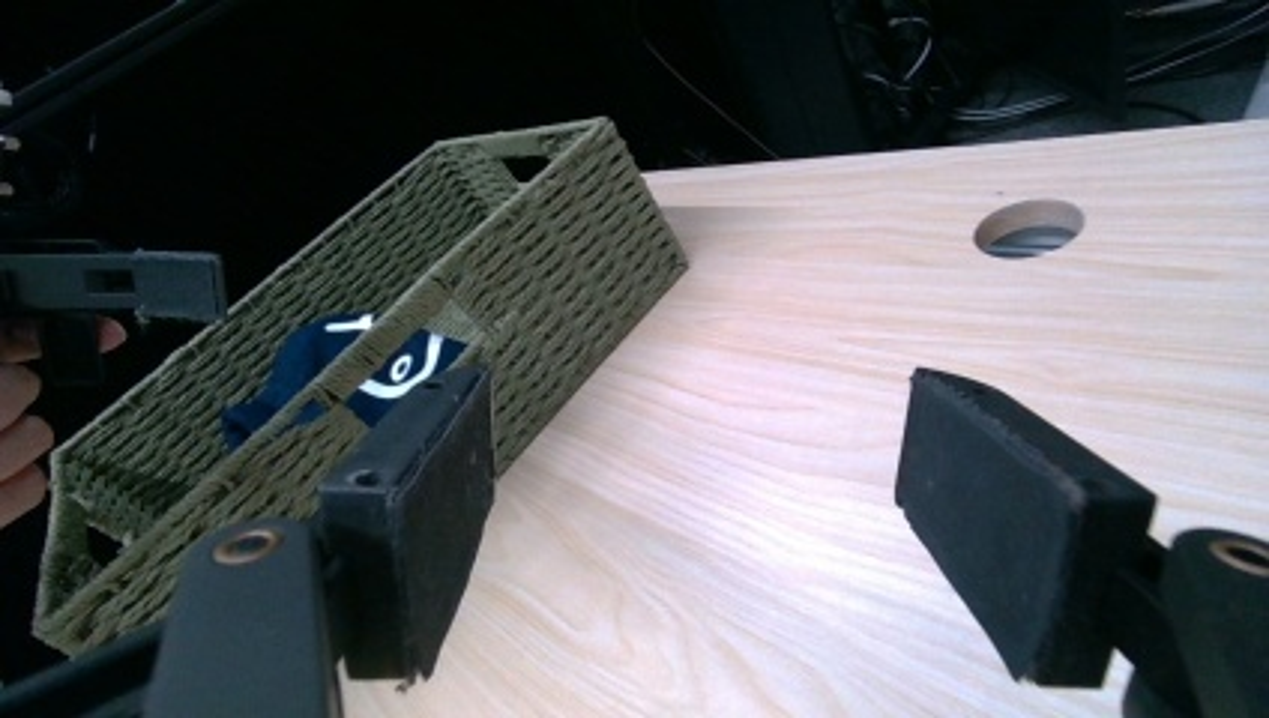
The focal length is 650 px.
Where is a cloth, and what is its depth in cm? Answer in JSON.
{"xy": [318, 339], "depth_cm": 50.9}
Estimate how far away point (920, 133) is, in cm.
154.2
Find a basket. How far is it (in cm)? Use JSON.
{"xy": [522, 264], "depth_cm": 38.3}
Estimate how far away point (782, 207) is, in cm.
46.8
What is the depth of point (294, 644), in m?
0.051
